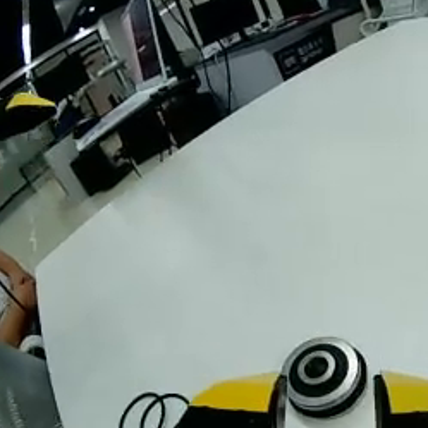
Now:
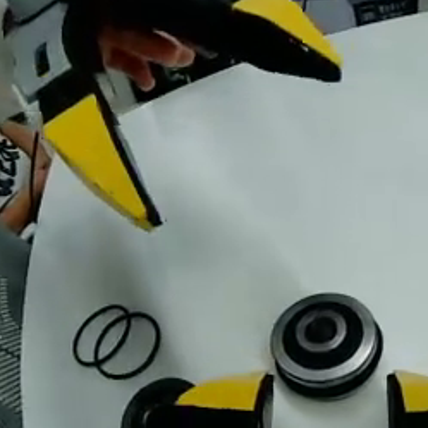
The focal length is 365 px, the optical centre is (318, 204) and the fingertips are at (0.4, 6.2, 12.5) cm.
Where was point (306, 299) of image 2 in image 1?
[302, 345]
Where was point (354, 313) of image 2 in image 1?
[340, 350]
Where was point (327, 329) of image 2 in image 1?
[321, 365]
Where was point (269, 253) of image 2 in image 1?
[251, 309]
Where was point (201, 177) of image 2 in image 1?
[173, 254]
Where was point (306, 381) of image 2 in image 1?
[309, 406]
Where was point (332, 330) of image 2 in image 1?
[325, 366]
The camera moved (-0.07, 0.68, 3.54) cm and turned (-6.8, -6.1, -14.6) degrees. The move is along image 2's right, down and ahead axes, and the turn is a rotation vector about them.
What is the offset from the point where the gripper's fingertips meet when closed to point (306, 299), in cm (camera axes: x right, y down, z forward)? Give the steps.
Match in image 1: (302, 345)
Lens distortion: small
With the camera's turn undone = (302, 345) rotated by (6.8, 6.1, 14.6) degrees = (312, 294)
Disparity in x = 312 − 306 = 6 px, too small to triangulate
Depth ≈ 14.7 cm
Right of the camera = (x − centre x) × depth ÷ focal length = (306 − 318) × 14.7 ÷ 365 = -0.5 cm
Down from the camera = (y − centre y) × depth ÷ focal length = (299 − 204) × 14.7 ÷ 365 = 3.8 cm
Offset = (right, down, depth) − fingertips = (-0.5, 3.8, 14.7) − (0.4, 6.2, 12.5) = (-0.9, -2.4, 2.2) cm
Is that point where the fingertips would close? no
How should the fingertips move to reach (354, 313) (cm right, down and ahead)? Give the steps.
Match in image 1: (340, 350)
Lens distortion: too large to triangulate
Depth ≈ 13.7 cm
Right of the camera = (x − centre x) × depth ÷ focal length = (354 − 318) × 13.7 ÷ 365 = 1.4 cm
Down from the camera = (y − centre y) × depth ÷ focal length = (313 − 204) × 13.7 ÷ 365 = 4.1 cm
Offset = (right, down, depth) − fingertips = (1.4, 4.1, 13.7) − (0.4, 6.2, 12.5) = (1.0, -2.1, 1.2) cm
Is that point where the fingertips would close? no
